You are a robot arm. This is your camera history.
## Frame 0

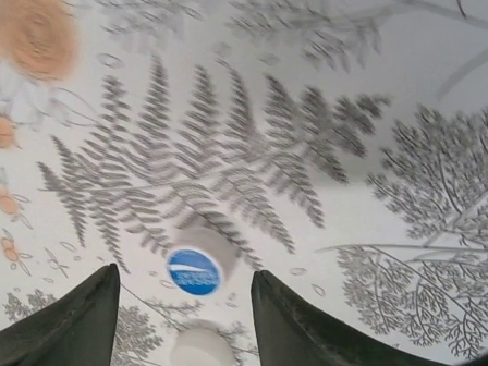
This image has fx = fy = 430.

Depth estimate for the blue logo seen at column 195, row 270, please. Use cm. 18.6cm
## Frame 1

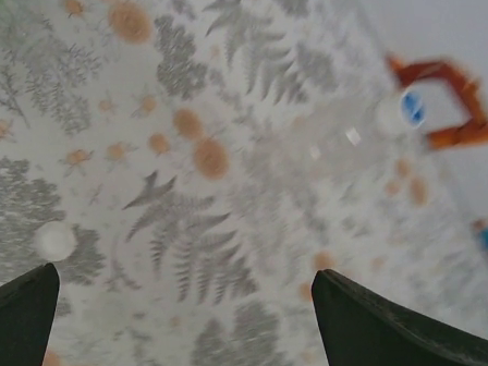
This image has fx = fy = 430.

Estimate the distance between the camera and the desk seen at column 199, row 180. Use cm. 41.0cm
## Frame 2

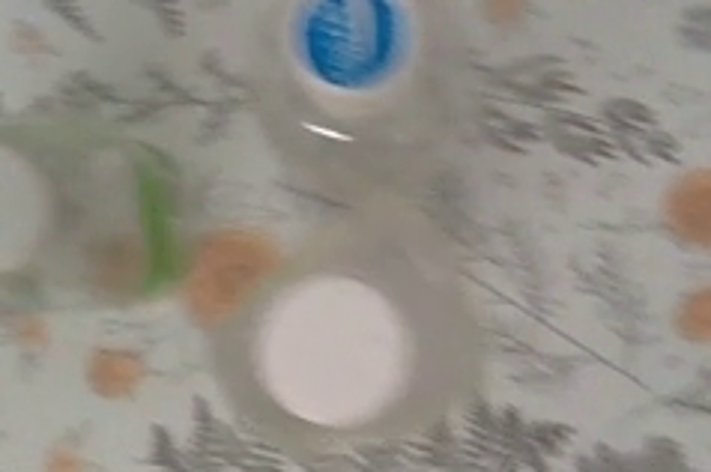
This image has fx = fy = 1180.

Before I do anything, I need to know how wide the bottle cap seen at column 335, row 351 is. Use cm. 3.0cm
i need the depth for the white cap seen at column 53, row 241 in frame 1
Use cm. 33.6cm
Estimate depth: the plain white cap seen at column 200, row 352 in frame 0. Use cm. 21.6cm
